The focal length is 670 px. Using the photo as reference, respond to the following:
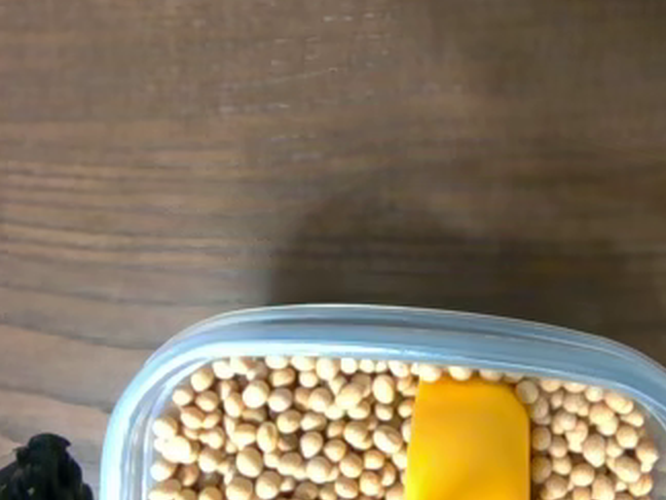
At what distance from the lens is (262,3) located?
0.765 ft

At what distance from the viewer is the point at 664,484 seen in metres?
0.174

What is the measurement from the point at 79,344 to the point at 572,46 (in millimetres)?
206

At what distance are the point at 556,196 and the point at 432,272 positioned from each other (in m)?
0.049

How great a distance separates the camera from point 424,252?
0.229m

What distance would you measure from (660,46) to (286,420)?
0.165 m

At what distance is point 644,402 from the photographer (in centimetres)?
15.1

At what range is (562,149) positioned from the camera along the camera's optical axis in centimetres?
21.6

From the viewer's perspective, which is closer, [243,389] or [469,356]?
[469,356]

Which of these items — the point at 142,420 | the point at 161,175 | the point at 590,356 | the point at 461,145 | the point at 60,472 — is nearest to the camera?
the point at 60,472

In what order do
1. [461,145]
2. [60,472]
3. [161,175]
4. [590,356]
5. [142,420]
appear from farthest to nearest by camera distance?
1. [161,175]
2. [461,145]
3. [142,420]
4. [590,356]
5. [60,472]

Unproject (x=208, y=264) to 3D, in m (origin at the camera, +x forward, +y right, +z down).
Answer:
(0.246, -0.044, 0.005)

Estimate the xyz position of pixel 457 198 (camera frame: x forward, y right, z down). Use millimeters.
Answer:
(225, 43, -18)

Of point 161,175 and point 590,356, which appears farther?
point 161,175

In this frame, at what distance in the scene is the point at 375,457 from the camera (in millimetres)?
178

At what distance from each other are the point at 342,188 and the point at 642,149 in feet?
0.333

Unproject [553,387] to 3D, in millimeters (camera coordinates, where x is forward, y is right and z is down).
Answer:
(176, 60, 37)

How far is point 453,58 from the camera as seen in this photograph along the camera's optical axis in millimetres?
221

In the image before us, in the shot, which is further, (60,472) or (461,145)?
(461,145)

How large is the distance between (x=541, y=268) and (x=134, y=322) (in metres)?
0.148

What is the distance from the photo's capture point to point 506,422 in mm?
171

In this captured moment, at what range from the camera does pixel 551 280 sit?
0.725 ft

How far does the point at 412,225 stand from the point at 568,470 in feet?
0.305
